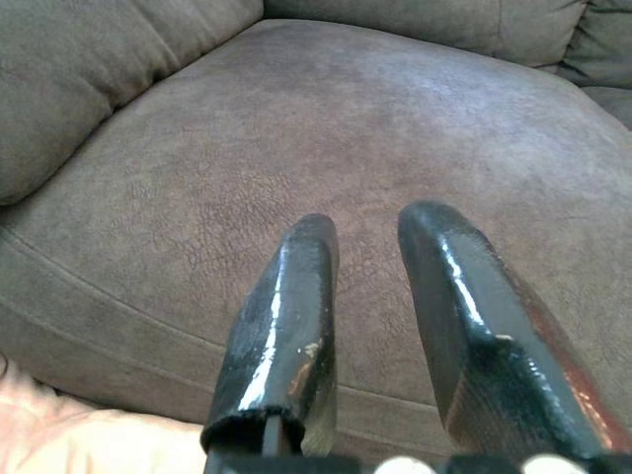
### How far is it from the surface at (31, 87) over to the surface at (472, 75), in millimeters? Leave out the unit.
390

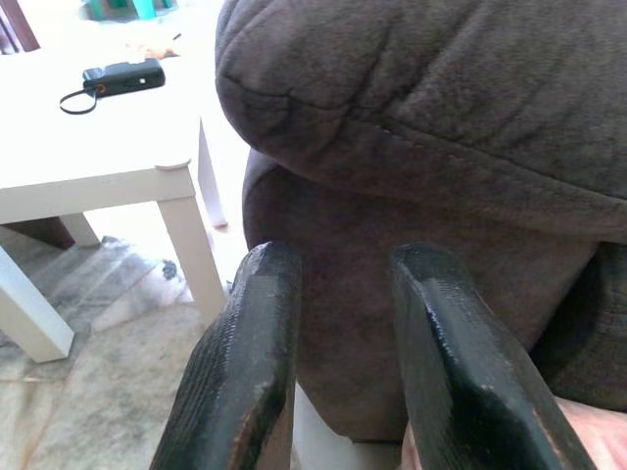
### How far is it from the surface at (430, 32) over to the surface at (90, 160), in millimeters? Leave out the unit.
445

